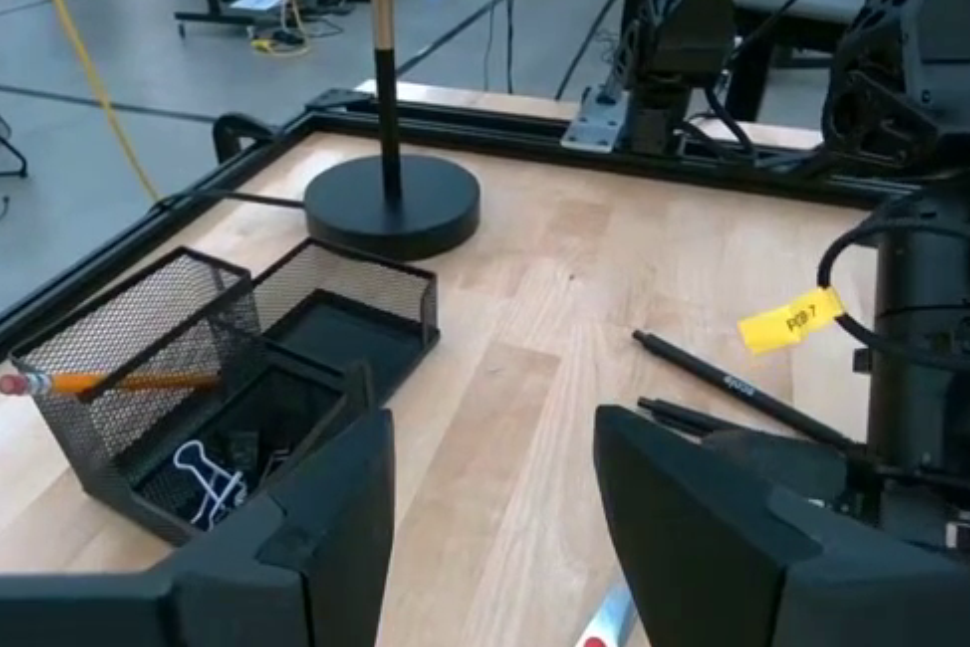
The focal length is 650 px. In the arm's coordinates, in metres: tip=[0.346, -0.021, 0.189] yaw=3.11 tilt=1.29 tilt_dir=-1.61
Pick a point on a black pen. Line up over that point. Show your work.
Black pen: pixel (662, 349)
Going straight down, the gripper lands: below the image
Offset right in the image ~ 0.142 m
Offset up in the image ~ 0.245 m
Image right, in the arm's axes = (cos(yaw), sin(yaw)) = (cos(3.11), sin(3.11)) = (-1.000, 0.032)
Image up, in the arm's axes = (-sin(yaw), cos(yaw)) = (-0.032, -1.000)
Move = offset right * image right + offset up * image up = 0.142 * (-1.000, 0.032) + 0.245 * (-0.032, -1.000) = (-0.150, -0.240) m
Target = tip + move = (0.346, -0.021) + (-0.150, -0.240) = (0.196, -0.261) m
Length of the move = sqrt((-0.150)**2 + (-0.240)**2) = 0.283 m
Lined up to begin with (within 0.02 m)? 0.283 >= 0.02, so no
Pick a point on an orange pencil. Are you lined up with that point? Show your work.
Orange pencil: pixel (16, 385)
Going straight down, the gripper lands: below the image
Offset right in the image ~ -0.155 m
Offset up in the image ~ 0.089 m
Image right, in the arm's axes = (cos(yaw), sin(yaw)) = (cos(3.11), sin(3.11)) = (-1.000, 0.032)
Image up, in the arm's axes = (-sin(yaw), cos(yaw)) = (-0.032, -1.000)
Move = offset right * image right + offset up * image up = -0.155 * (-1.000, 0.032) + 0.089 * (-0.032, -1.000) = (0.152, -0.094) m
Target = tip + move = (0.346, -0.021) + (0.152, -0.094) = (0.498, -0.115) m
Length of the move = sqrt(0.152**2 + (-0.094)**2) = 0.179 m
Lined up (within 0.02 m)? 0.179 >= 0.02, so no
